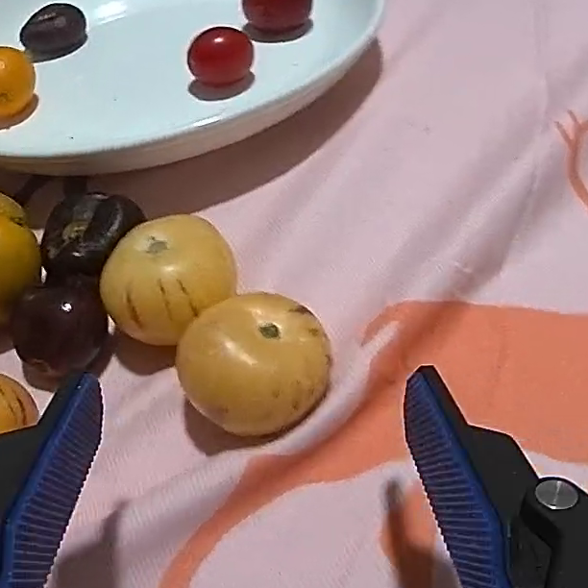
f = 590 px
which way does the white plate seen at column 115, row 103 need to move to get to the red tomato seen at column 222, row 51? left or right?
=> right
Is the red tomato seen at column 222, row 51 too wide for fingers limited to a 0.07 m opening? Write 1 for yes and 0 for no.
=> 0
